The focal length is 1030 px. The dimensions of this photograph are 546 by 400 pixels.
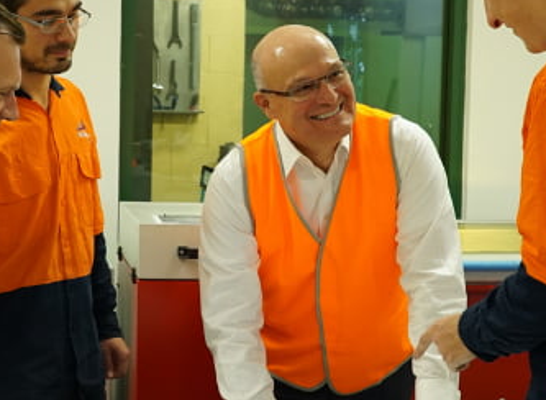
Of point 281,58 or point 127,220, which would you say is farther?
point 127,220

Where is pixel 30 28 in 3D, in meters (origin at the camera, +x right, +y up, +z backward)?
(-0.50, 0.35, -2.13)

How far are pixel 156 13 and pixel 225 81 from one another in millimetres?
368

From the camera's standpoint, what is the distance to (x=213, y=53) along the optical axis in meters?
3.99

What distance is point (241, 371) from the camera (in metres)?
1.94

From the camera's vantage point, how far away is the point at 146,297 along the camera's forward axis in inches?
104

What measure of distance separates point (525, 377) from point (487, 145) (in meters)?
1.30

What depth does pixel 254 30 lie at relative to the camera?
400 centimetres

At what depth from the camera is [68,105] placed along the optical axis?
2.33 metres

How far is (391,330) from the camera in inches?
82.8

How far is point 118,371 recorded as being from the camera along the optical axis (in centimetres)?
244

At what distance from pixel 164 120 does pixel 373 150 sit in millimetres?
1949

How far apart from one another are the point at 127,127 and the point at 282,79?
1.84 meters

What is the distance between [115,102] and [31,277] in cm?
165

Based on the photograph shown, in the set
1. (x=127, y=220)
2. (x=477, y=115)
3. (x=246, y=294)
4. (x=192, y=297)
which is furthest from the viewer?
(x=477, y=115)

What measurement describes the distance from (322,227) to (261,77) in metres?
0.34

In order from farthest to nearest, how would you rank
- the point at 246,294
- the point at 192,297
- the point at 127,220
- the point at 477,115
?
the point at 477,115 > the point at 127,220 > the point at 192,297 > the point at 246,294

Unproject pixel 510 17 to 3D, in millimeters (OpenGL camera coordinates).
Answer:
(302, 233, -1309)

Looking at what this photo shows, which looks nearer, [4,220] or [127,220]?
[4,220]

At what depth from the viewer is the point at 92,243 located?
91.2 inches

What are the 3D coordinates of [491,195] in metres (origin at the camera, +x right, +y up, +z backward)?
(0.84, 0.02, -3.99)

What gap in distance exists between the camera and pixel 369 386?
2.09m

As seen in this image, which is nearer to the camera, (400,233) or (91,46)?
(400,233)
